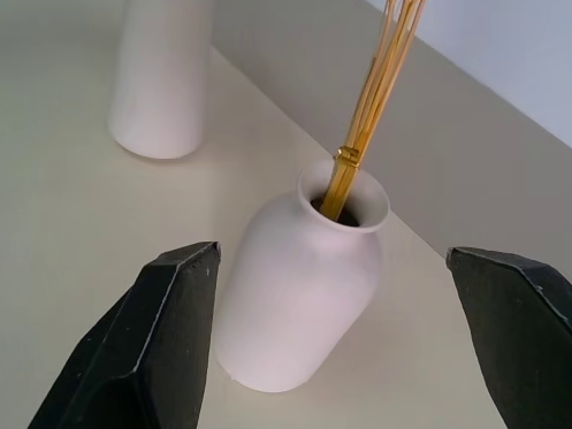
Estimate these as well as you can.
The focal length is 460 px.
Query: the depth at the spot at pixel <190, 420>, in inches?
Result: The depth is 3.1 inches.
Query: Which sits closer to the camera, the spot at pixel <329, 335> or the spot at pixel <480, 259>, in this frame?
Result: Going with the spot at pixel <480, 259>.
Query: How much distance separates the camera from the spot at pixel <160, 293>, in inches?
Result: I'd say 2.8 inches.
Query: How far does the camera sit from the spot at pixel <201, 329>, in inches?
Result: 3.5 inches from the camera.
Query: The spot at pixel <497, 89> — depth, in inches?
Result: 26.9 inches, roughly.
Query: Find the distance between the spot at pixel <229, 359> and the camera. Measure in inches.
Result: It's roughly 10.8 inches from the lens.
